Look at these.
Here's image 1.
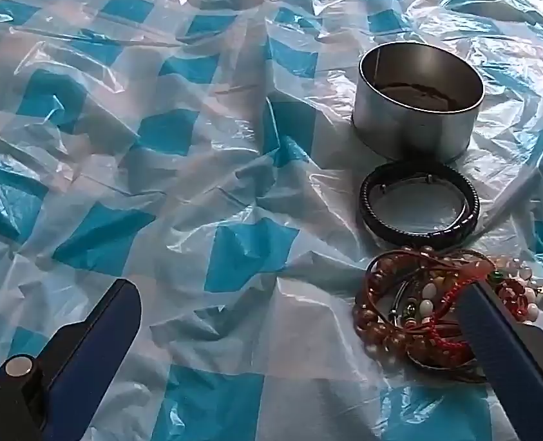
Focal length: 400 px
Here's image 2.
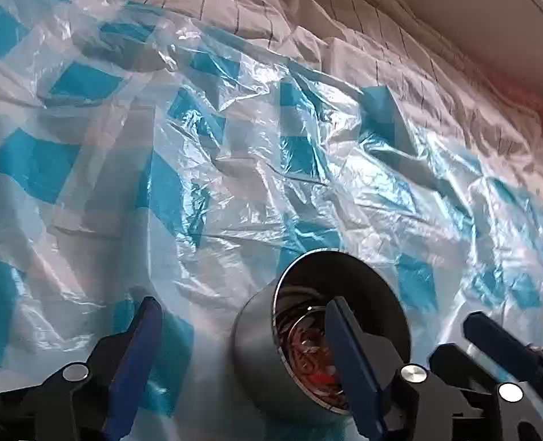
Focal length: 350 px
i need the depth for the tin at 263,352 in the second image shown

The depth is 164 millimetres.

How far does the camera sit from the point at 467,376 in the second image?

Approximately 115 millimetres.

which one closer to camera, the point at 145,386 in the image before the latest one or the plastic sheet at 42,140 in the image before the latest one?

The point at 145,386 in the image before the latest one, it seems.

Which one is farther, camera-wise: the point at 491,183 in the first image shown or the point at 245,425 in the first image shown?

The point at 491,183 in the first image shown sits farther back.

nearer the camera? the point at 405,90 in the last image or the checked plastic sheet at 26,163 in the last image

Looks like the checked plastic sheet at 26,163 in the last image.

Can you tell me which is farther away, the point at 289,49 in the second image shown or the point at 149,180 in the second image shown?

The point at 289,49 in the second image shown sits farther back.

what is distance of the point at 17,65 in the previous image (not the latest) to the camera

That's 277 millimetres.

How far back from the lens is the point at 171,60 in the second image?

That's 328 millimetres.

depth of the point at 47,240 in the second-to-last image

I'd estimate 241 millimetres.

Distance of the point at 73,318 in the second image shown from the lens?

It's roughly 155 millimetres from the lens.

